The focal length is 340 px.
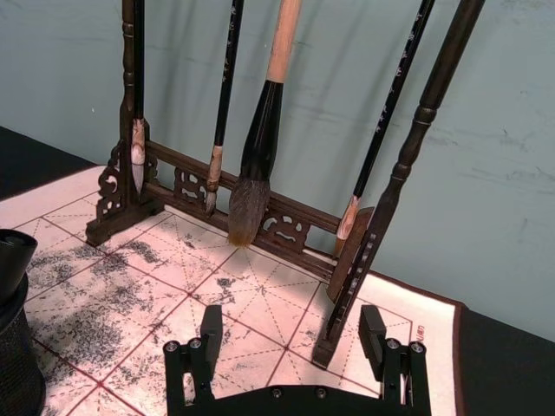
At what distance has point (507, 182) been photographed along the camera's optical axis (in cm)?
32.7

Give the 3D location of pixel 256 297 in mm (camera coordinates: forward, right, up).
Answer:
(327, -18, -86)

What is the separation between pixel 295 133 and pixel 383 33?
13.0cm

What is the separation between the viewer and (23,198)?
0.384m

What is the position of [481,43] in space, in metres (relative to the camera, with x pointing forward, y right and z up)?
(0.290, 0.177, 0.141)

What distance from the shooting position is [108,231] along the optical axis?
35.3 centimetres

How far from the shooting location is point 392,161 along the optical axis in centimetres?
35.6

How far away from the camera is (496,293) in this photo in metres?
0.372

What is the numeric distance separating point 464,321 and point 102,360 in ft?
1.120

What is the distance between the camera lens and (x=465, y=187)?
13.45 inches

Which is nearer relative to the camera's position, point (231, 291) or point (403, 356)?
point (403, 356)

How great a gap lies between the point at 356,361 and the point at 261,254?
151 mm

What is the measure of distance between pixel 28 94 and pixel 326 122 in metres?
0.438

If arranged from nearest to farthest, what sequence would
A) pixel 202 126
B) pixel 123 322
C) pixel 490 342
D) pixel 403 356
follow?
pixel 403 356 < pixel 123 322 < pixel 490 342 < pixel 202 126

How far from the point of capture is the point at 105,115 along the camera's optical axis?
459mm

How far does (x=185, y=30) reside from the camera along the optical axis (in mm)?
376

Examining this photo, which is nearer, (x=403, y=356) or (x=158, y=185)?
(x=403, y=356)

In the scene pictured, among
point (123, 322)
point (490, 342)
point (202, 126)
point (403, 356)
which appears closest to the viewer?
point (403, 356)

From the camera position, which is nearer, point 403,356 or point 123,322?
point 403,356

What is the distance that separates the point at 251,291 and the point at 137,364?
12.0cm

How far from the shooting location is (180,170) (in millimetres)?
324

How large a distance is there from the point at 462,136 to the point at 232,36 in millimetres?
231

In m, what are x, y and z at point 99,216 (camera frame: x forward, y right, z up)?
(0.339, -0.176, -0.008)
